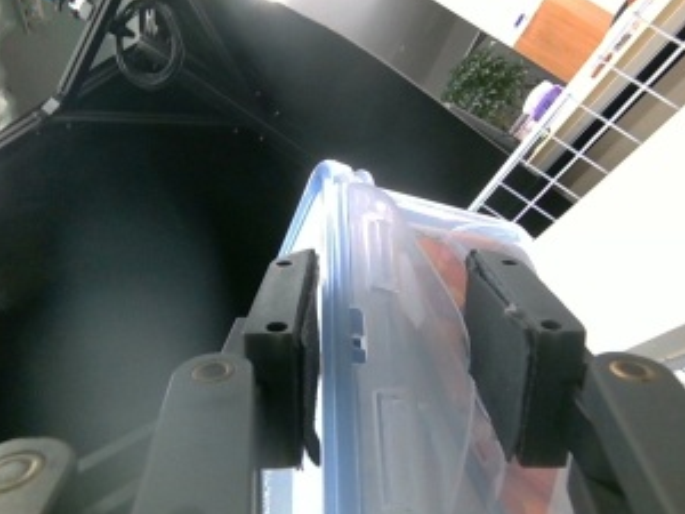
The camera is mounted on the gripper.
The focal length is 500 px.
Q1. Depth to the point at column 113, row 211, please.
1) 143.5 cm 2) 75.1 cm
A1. 1

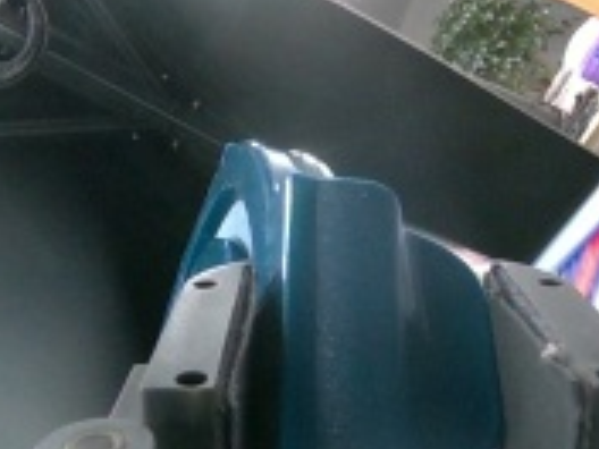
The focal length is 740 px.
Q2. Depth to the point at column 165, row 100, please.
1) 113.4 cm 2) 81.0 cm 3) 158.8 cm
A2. 3

